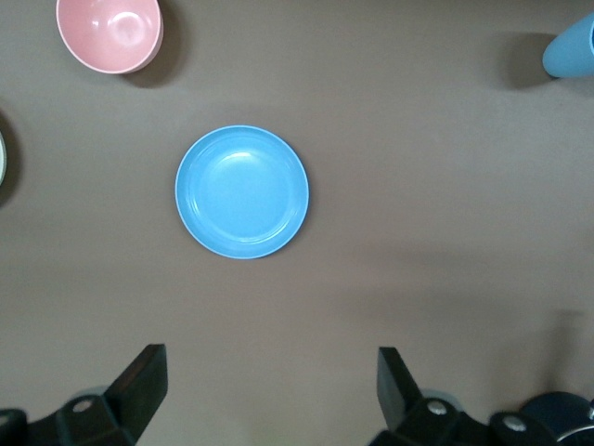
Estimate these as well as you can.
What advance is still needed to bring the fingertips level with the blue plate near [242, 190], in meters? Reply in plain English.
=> The axial distance from the jaws to the blue plate near [242, 190] is 0.398 m.
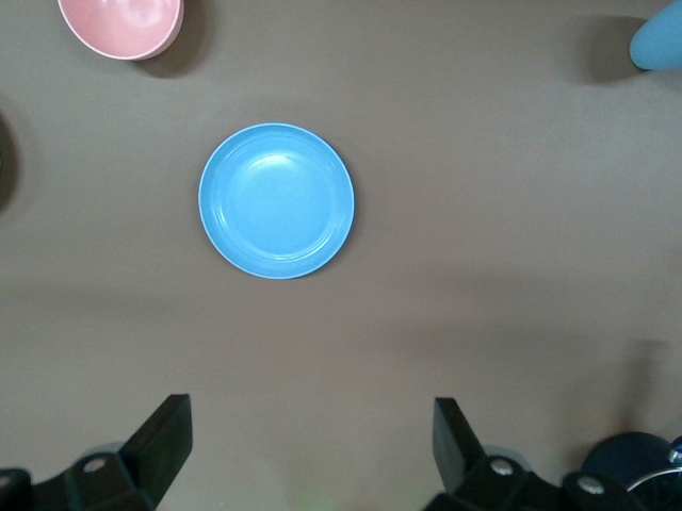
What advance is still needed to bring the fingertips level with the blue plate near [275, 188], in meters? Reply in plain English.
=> The axial distance from the jaws to the blue plate near [275, 188] is 0.392 m.
